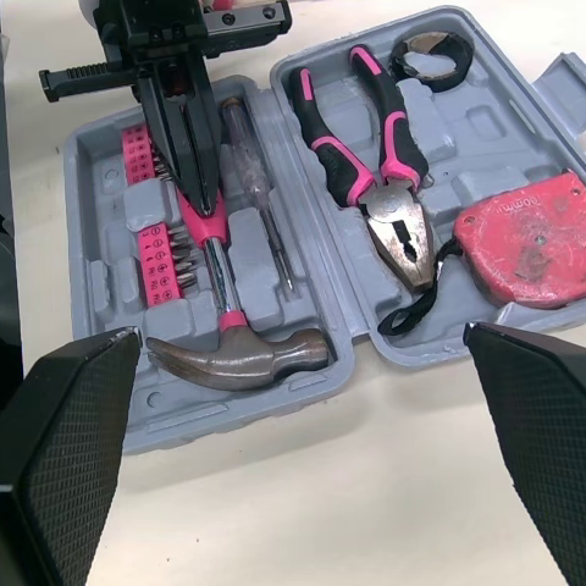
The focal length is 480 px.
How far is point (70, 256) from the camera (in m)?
0.24
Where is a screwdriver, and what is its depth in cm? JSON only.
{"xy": [250, 170], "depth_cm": 25.3}
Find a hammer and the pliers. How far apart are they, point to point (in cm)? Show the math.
Hammer: pixel (248, 363), depth ≈ 20.5 cm
Pliers: pixel (397, 222), depth ≈ 22.2 cm
Difference in the image plane ≈ 9.3 cm
Depth difference = 22.2 - 20.5 = 1.7 cm
Straight-line distance = √(difference in the image plane² + depth difference²) = √(9.3² + 1.7²) = 9.5 cm
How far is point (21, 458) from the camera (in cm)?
5.7
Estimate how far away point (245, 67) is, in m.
0.31
